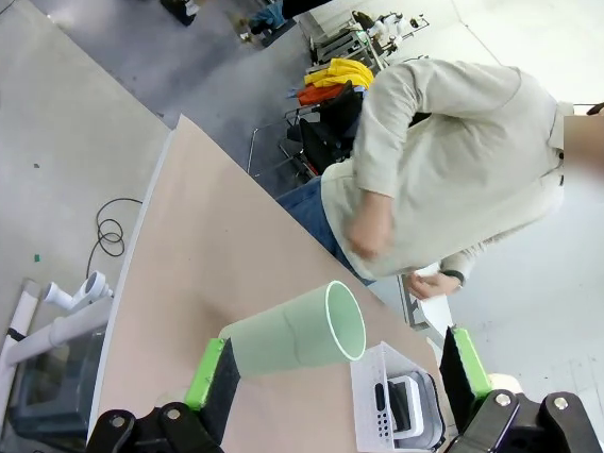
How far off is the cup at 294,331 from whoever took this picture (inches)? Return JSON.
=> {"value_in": 15.1}
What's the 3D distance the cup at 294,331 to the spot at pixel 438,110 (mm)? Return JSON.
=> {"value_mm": 535}
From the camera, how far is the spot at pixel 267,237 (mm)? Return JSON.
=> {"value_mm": 635}
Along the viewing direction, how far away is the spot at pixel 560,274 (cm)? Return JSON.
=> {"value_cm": 312.3}
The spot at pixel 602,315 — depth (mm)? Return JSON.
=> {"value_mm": 2884}
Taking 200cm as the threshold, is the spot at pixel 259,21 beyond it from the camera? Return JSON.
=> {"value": true}
